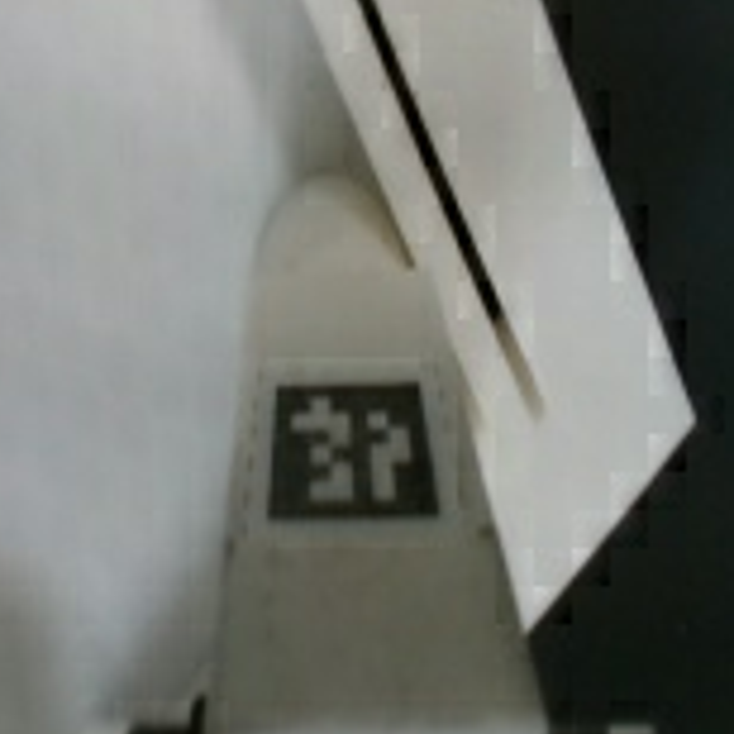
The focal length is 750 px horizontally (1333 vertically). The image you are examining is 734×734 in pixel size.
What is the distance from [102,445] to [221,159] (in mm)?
46

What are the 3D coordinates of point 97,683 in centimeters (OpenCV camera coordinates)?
(-6.5, 4.3, 17.7)

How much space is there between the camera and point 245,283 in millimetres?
160

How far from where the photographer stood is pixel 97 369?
161 millimetres

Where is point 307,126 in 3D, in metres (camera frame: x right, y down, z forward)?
(-0.012, -0.028, 0.154)

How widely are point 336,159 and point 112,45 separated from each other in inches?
1.83

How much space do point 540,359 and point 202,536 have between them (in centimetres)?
7.9

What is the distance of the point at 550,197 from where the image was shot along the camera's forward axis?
0.134 meters

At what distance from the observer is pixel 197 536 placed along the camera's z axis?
0.171m

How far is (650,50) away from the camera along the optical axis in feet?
0.522

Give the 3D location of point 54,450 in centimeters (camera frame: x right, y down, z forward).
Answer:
(-7.0, 1.0, 16.4)

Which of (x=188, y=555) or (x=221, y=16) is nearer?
(x=221, y=16)

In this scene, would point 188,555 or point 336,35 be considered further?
point 188,555

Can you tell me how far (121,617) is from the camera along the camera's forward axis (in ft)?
0.569

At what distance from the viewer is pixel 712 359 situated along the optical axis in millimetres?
176

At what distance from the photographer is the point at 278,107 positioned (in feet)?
0.501

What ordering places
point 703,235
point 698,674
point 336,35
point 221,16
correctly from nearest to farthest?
point 336,35 < point 221,16 < point 703,235 < point 698,674

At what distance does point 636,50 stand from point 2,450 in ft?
0.471

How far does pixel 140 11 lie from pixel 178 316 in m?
0.036

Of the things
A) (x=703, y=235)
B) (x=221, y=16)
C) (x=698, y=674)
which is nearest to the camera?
(x=221, y=16)

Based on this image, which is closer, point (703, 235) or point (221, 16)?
point (221, 16)

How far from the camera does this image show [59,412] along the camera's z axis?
0.532ft
